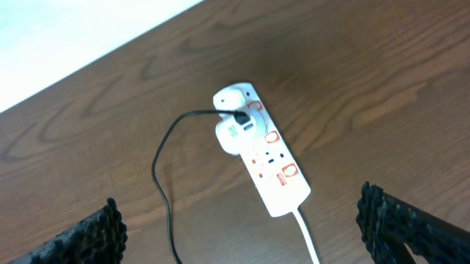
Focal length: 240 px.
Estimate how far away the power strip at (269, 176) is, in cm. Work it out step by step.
True size ≈ 6.5 cm
Endpoints: (255, 184), (295, 162)
Size in the image = √((295 - 255)² + (184 - 162)²) = 46 px
Depth = focal length × true size / size in the image = 240 × 6.5 / 46 = 33.9 cm
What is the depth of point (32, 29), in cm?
38.6
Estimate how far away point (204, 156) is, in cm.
38.5
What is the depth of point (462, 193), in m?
0.30
